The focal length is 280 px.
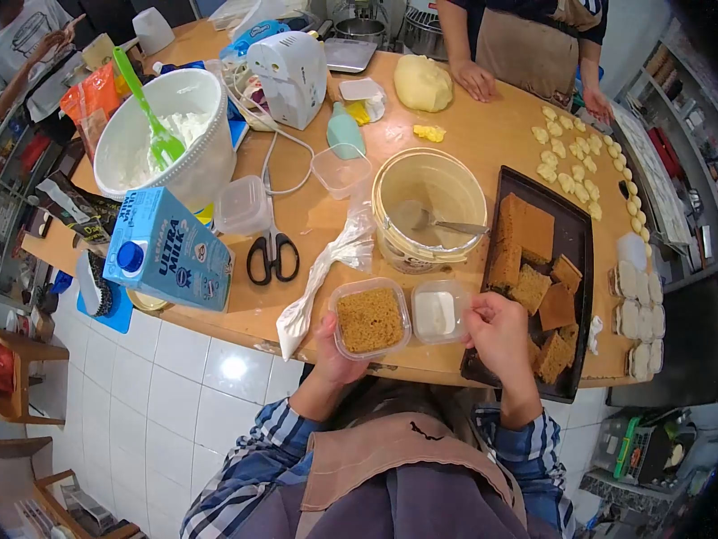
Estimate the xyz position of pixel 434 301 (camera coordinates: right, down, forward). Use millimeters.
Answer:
(101, 42, 360)

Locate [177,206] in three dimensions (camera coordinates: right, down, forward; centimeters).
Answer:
(-17.9, -6.4, 22.6)

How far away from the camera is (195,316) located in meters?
0.356

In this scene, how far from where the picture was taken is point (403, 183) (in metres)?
0.356

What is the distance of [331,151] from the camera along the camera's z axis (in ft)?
1.415

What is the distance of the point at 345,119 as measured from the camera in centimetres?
45.2

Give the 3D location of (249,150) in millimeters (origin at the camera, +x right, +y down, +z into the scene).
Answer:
(-193, -215, 436)

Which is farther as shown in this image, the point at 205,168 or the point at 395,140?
the point at 395,140

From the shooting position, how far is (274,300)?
367 mm

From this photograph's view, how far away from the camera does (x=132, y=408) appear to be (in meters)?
0.875

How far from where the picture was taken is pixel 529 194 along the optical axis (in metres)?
0.414

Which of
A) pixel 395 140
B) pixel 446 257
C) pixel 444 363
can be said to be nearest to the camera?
pixel 446 257

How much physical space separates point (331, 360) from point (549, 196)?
0.470m

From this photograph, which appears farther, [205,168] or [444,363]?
[444,363]

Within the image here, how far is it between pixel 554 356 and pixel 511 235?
0.644ft

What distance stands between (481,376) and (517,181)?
1.100ft

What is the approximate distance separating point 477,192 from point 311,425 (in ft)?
1.171

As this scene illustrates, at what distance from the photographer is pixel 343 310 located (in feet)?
0.931

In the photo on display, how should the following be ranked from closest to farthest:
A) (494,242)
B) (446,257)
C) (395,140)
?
(446,257)
(494,242)
(395,140)

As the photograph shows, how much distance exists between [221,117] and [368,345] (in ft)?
1.001

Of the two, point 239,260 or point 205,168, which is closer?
point 205,168

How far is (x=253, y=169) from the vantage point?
1.389 feet

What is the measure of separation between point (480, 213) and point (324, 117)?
338 mm
